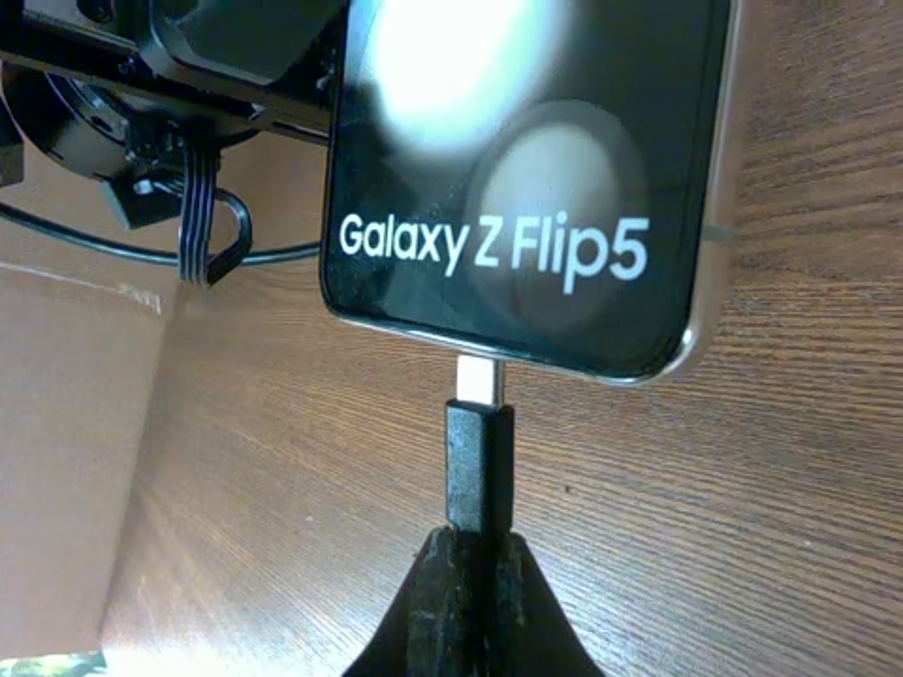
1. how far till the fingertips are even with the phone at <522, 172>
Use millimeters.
Roughly 9 millimeters
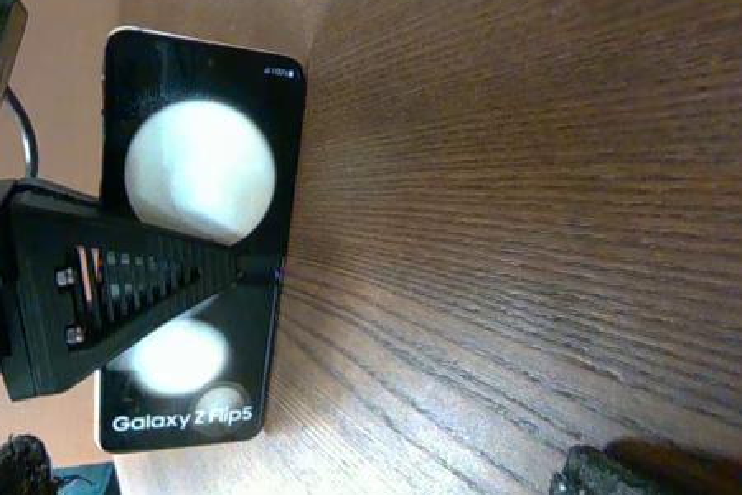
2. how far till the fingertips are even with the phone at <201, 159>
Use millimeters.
Roughly 124 millimeters
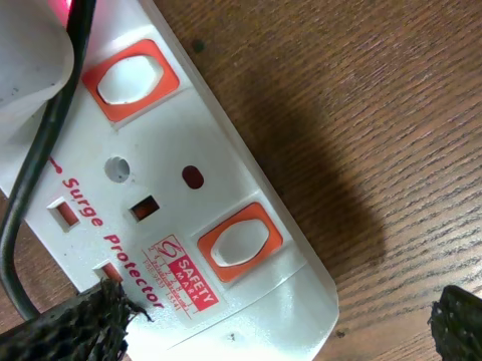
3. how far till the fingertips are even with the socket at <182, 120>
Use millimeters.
Roughly 20 millimeters
